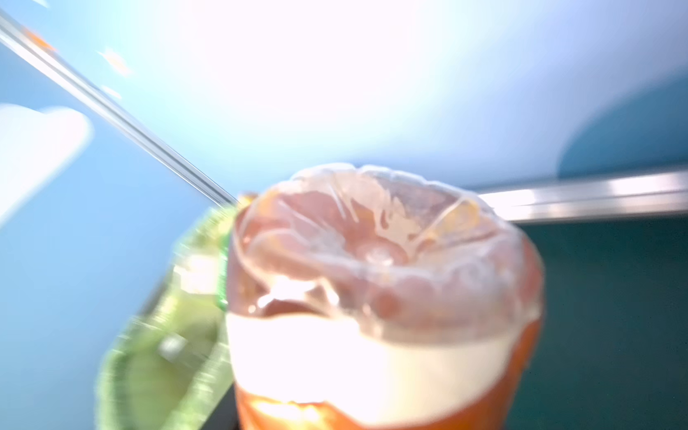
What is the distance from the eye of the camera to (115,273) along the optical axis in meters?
0.614

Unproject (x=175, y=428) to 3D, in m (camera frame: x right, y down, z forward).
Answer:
(-0.132, 0.156, 0.219)

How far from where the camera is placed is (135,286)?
0.640m

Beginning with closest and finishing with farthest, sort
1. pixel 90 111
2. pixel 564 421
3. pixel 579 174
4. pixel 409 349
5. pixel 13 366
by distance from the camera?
pixel 409 349 < pixel 564 421 < pixel 579 174 < pixel 13 366 < pixel 90 111

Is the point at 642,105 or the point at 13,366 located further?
the point at 13,366

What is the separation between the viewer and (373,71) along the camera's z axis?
0.347 m

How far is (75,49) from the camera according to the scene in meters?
0.498

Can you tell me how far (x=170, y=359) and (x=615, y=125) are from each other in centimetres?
60.9

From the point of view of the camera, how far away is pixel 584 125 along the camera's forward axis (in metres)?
0.320

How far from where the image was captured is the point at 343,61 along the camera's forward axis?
34.9 cm

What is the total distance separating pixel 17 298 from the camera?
514mm

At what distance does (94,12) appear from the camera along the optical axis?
1.350ft

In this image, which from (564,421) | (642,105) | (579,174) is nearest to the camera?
(642,105)

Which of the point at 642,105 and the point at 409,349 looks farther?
the point at 642,105

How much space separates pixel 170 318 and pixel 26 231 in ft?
1.369

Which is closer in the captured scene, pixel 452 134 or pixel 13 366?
pixel 452 134

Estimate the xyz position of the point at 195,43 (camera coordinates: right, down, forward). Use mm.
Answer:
(-224, -242, 400)

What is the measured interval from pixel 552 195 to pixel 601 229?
9.6 cm

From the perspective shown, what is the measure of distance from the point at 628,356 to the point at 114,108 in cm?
94.7

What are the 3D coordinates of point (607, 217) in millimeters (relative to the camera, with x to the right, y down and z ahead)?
(364, 3, 391)

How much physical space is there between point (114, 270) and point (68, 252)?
0.287 feet

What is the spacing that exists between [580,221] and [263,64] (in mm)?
507

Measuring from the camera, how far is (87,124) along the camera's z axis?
58.6cm
